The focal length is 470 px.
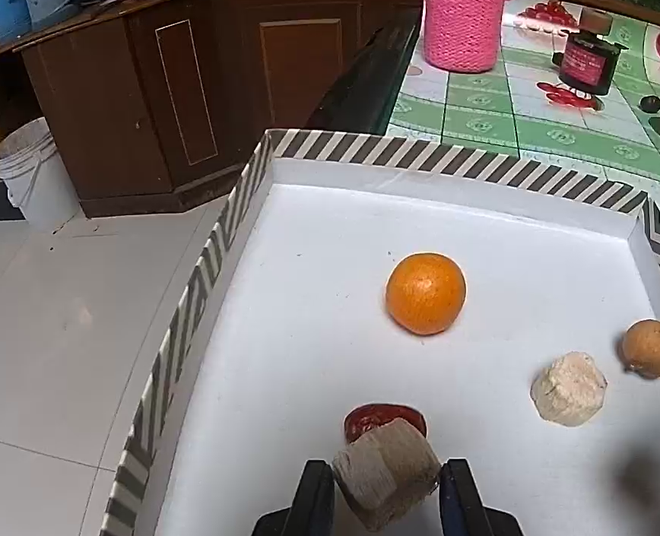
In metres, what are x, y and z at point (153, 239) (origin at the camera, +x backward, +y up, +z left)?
(-1.466, 0.110, 0.576)

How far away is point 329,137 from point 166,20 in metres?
1.197

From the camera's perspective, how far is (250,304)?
21.0 centimetres

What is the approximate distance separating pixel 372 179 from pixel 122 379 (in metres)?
1.056

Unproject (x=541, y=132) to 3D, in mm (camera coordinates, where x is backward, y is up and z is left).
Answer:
(-347, 118, -168)

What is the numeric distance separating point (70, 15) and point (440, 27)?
4.039 feet

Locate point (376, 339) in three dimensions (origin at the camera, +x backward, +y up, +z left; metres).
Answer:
(-0.197, -0.030, -0.020)

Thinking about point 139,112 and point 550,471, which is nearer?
point 550,471

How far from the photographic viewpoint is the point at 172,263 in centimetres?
138.1

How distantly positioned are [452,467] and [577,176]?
0.197 metres

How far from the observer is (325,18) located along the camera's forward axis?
118.2 cm

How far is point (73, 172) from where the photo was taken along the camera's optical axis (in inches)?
57.90

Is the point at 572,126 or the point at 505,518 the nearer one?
the point at 505,518

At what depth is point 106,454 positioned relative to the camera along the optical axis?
0.949m

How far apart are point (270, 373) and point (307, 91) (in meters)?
1.319

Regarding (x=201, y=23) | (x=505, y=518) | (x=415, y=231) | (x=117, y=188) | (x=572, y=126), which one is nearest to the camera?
(x=505, y=518)

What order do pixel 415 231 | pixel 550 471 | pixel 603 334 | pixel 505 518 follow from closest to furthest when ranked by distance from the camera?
pixel 505 518, pixel 550 471, pixel 603 334, pixel 415 231

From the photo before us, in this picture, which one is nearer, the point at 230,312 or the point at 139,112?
the point at 230,312

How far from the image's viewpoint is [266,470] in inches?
6.14

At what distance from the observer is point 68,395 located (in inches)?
42.09

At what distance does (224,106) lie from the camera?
56.55 inches

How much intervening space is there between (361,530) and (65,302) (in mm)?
1440

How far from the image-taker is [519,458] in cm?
15.7
